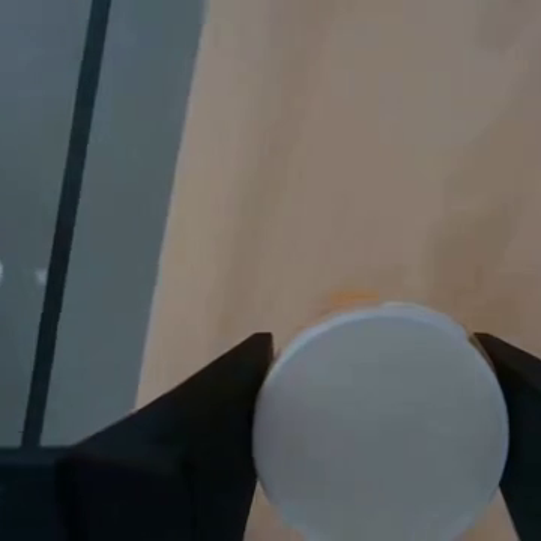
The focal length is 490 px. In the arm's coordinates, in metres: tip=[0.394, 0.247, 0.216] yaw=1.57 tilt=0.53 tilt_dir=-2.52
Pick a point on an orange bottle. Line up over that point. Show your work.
Orange bottle: pixel (379, 429)
Going straight down, the gripper lands at: (378, 359)
Gap right in the image ≈ 0.007 m
Gap up in the image ≈ -0.009 m
Image right, in the arm's axes = (cos(yaw), sin(yaw)) = (cos(1.57), sin(1.57)) = (0.001, 1.000)
Image up, in the arm's axes = (-sin(yaw), cos(yaw)) = (-1.000, 0.001)
Move = gap right × image right + gap up × image up = 0.007 × (0.001, 1.000) + (-0.009) × (-1.000, 0.001) = (0.009, 0.007) m
Goal = tip + move = (0.394, 0.247) + (0.009, 0.007) = (0.403, 0.254) m
Distance to move = √(0.009² + 0.007²) = 0.011 m
Lined up to begin with (within 0.02 m)? 0.011 < 0.02, so yes
